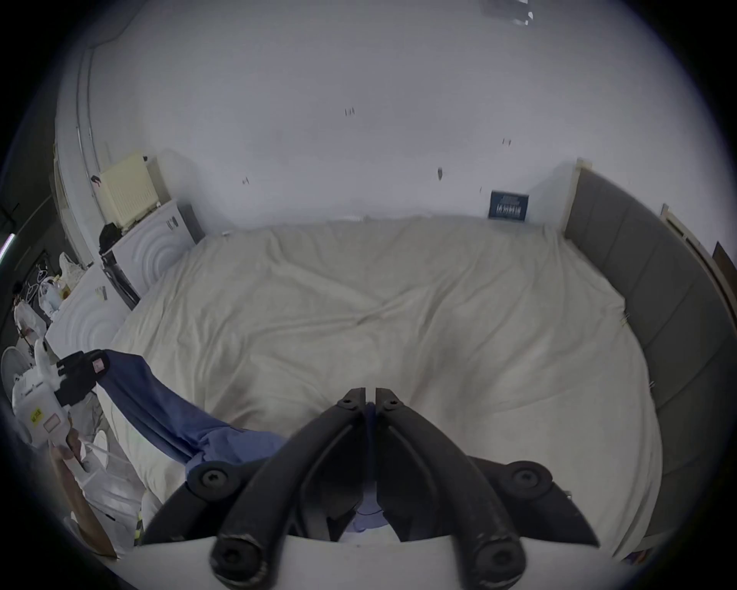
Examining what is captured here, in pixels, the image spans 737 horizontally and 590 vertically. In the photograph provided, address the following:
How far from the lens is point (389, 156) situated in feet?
2.565

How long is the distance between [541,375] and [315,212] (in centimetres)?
110.6

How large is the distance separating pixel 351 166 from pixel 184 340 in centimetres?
91.5

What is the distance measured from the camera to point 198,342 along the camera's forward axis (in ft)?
1.612

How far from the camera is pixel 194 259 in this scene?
0.927 m

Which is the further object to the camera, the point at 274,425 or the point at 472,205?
the point at 472,205

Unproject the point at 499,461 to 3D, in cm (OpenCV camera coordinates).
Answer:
(21.1, 26.7, 24.1)

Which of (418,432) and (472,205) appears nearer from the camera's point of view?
(418,432)

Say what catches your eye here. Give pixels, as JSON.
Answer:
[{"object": "grey padded headboard", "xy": [646, 279]}]

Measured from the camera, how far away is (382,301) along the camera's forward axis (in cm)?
51.5

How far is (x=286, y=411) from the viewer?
0.359 metres

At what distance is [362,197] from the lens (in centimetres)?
93.7

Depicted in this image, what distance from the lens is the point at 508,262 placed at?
1.839 feet

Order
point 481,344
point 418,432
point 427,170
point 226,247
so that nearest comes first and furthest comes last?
point 418,432, point 481,344, point 427,170, point 226,247

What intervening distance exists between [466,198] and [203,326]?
1.095m

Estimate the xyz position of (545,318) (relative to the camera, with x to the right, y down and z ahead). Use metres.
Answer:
(0.408, 0.053, 0.395)

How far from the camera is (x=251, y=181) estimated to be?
97.6 cm

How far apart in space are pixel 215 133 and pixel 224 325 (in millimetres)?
1094
